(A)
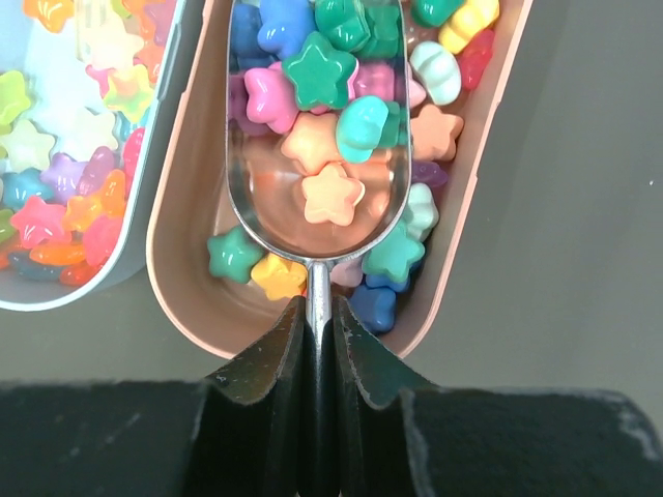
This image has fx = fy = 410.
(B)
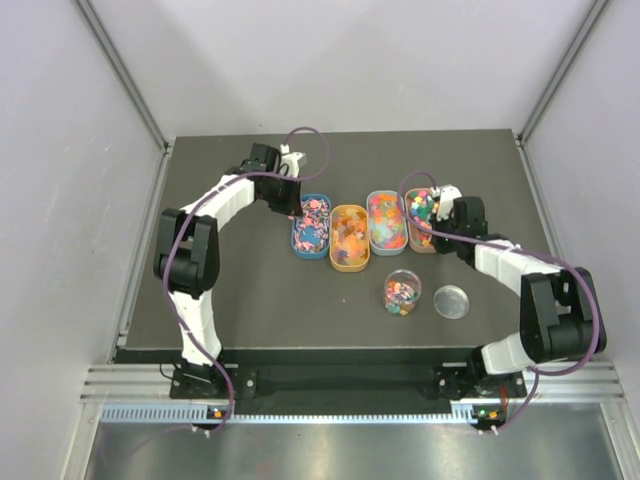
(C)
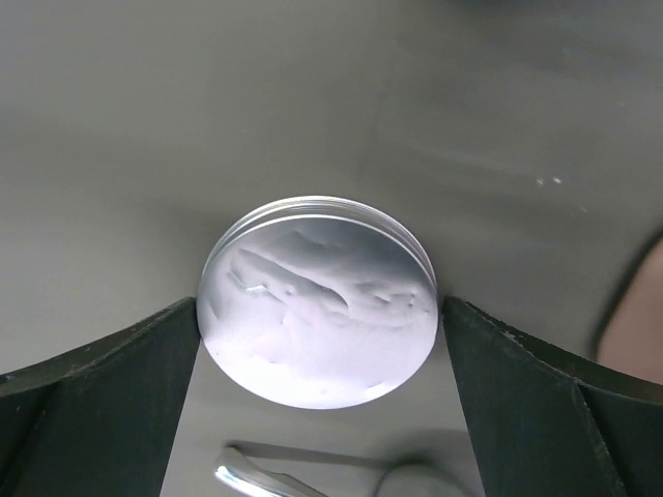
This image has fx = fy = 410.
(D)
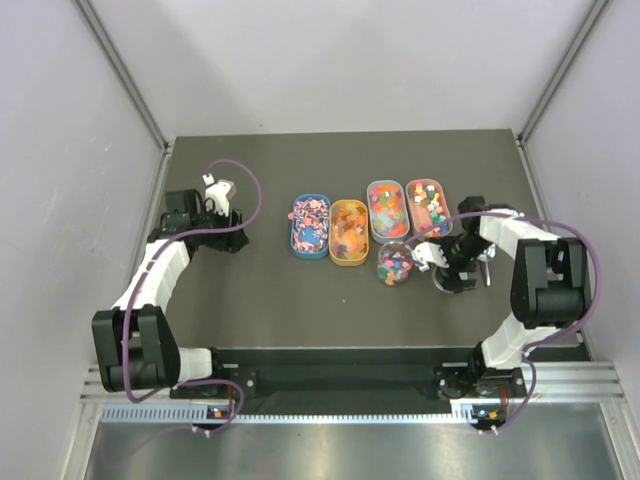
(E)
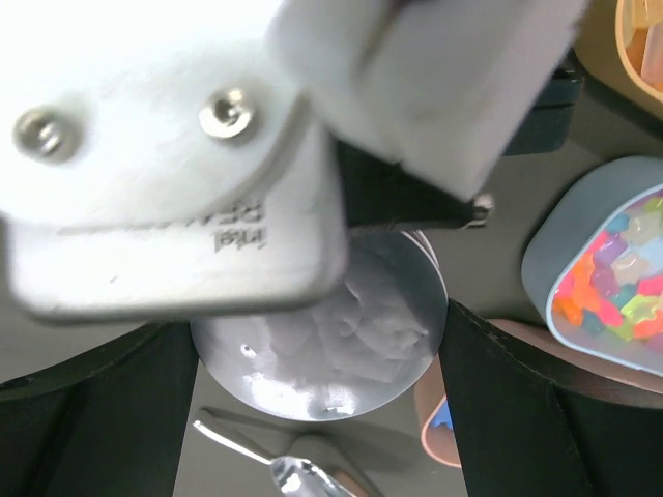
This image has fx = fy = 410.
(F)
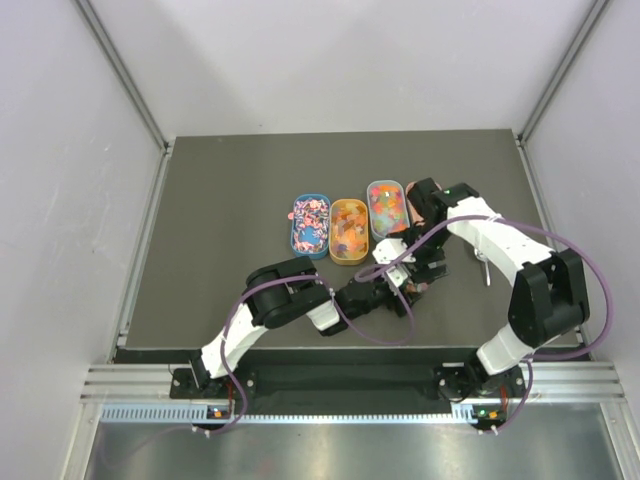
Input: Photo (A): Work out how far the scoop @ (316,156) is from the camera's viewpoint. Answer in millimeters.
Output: Around 127 mm.
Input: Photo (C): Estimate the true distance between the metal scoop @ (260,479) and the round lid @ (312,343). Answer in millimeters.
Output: Somewhere around 84 mm.
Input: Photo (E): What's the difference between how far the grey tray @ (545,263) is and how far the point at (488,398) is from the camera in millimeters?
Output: 110 mm.
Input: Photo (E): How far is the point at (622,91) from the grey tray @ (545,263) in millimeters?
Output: Just about 84 mm.
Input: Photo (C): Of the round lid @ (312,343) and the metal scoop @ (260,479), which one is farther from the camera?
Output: I think the metal scoop.
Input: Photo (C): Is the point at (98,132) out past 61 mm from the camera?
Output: yes
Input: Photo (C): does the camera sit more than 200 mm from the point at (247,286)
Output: no
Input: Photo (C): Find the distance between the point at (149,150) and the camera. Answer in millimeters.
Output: 124 mm, roughly.
